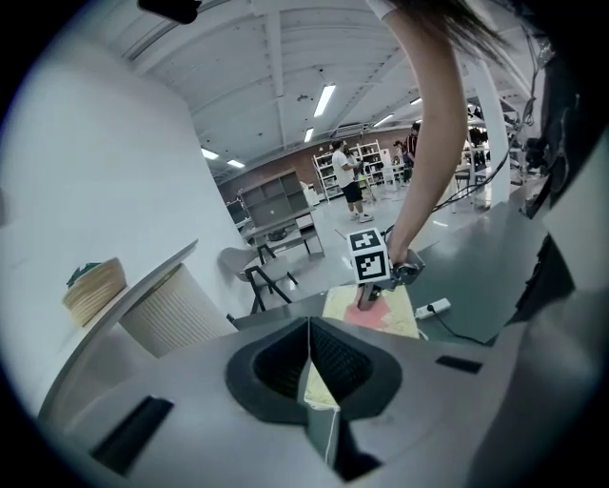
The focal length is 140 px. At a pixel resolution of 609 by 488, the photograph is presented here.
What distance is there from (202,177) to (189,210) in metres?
0.575

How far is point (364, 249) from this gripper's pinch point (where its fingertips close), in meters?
0.164

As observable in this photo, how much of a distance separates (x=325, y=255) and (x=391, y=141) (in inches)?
229.46

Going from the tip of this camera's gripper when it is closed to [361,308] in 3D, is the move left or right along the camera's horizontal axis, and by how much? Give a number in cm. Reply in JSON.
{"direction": "right", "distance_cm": 13.2}

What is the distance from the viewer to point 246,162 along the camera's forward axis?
4408 mm

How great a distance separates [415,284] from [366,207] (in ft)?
10.221

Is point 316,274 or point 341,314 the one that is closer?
point 341,314

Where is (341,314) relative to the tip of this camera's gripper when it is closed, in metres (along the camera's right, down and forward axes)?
(0.095, 0.146, 0.265)

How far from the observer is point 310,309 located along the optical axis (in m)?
0.964

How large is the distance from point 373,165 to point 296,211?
475.4 centimetres

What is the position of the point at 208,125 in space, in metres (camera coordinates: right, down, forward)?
(-1.862, -2.303, 1.970)

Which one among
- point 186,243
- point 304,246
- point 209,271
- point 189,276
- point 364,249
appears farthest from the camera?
point 304,246

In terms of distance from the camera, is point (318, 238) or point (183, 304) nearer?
point (183, 304)

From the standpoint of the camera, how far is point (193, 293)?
36.8 cm

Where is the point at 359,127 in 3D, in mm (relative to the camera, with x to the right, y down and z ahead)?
(2053, -4414, 4310)

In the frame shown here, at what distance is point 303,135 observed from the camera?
4456mm

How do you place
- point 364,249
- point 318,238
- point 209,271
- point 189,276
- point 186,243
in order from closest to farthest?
point 364,249, point 189,276, point 186,243, point 209,271, point 318,238

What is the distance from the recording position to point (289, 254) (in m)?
2.625

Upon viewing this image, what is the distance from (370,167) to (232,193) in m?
5.362

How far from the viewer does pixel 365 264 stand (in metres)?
0.240

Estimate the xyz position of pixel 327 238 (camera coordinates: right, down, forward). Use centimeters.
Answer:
(43.2, -9.7, 265.5)

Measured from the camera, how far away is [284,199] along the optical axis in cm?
207.3

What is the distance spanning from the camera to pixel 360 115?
3.647 m

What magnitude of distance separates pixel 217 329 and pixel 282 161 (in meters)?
5.325

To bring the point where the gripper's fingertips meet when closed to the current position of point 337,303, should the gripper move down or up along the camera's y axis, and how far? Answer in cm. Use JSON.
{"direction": "down", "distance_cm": 13.0}

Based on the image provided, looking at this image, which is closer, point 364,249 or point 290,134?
point 364,249

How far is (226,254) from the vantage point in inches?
50.18
